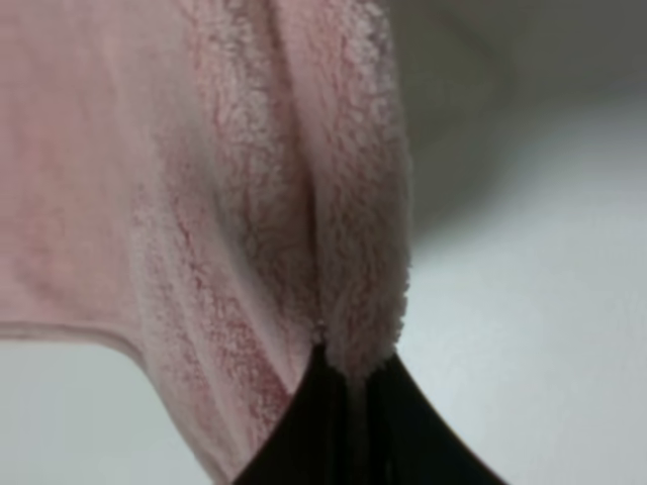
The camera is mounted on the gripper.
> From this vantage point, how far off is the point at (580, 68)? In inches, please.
7.2
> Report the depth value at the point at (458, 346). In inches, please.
8.6
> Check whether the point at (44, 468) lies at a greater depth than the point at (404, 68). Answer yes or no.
Yes.
